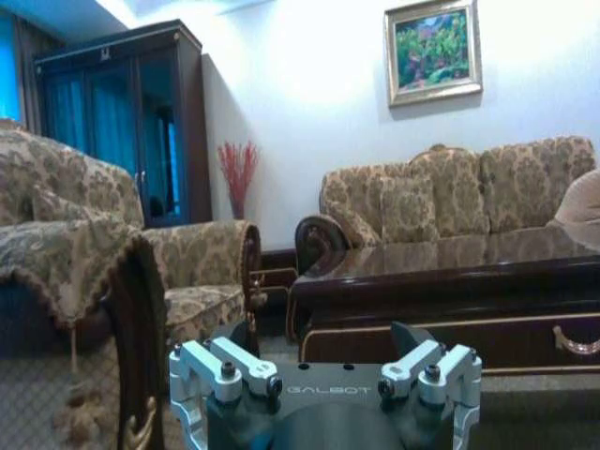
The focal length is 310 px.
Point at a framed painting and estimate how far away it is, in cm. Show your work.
Position in the image: (432, 37)
Endpoints: (387, 55), (479, 48)
Apparent size = √((479 − 387)² + (55 − 48)²) = 92 px
True size ≈ 76.9 cm
Distance from the camera = focal length × true size / apparent size = 310 × 76.9 / 92 = 259.1 cm
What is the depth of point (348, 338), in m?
0.788
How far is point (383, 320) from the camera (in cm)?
77.4
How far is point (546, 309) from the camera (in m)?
0.713
